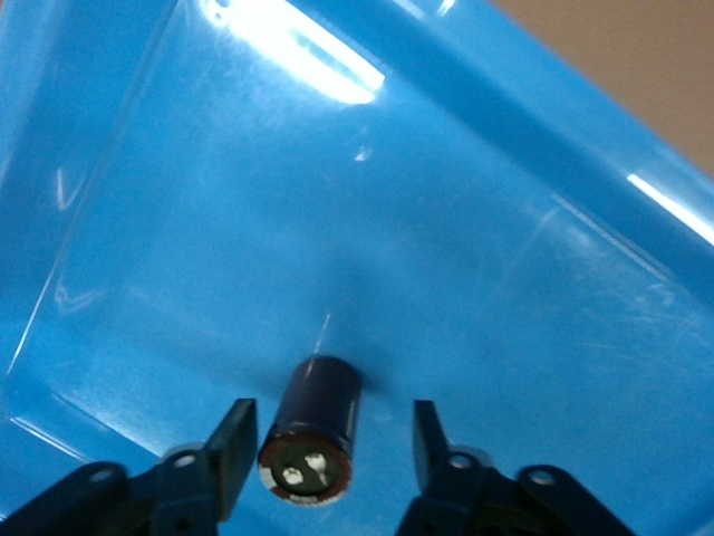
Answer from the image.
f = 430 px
depth of the capacitor at pixel <318, 431>
(A) 13.4 cm (B) 24.3 cm
Answer: A
depth of the blue tray at pixel <446, 223>
(A) 15.1 cm (B) 24.8 cm
Answer: A
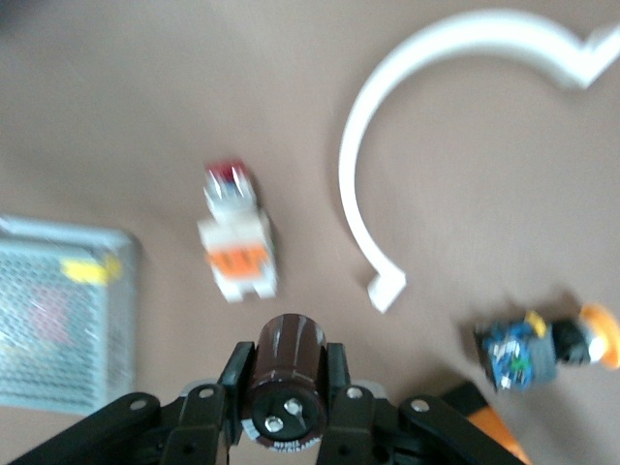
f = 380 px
depth of the capacitor at pixel <288, 374>
(A) 12.0 cm (B) 7.5 cm
Answer: A
depth of the spot at <355, 314>
(A) 12.9 cm (B) 25.5 cm (C) 50.3 cm
Answer: B
